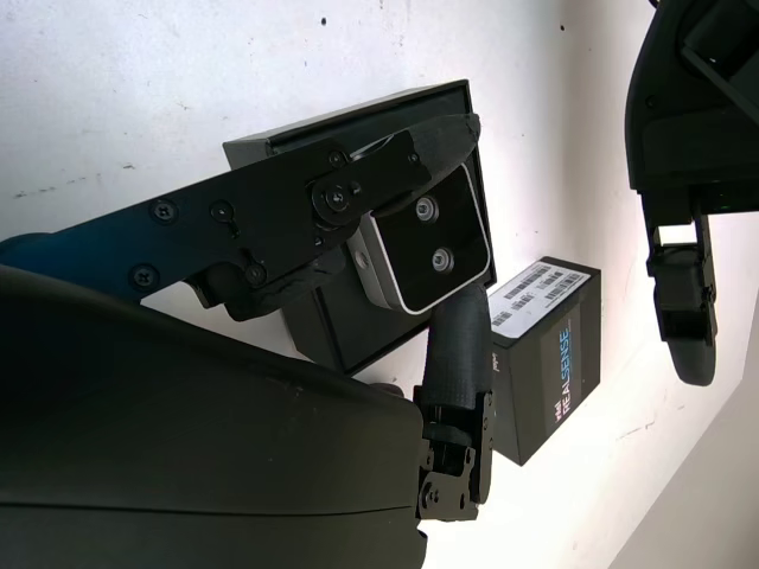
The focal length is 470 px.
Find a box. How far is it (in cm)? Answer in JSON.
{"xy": [547, 311], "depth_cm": 22.6}
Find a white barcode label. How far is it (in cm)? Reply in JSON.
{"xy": [539, 289], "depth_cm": 24.3}
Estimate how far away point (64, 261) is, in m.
0.062
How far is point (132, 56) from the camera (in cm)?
13.1
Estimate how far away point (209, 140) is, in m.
0.148
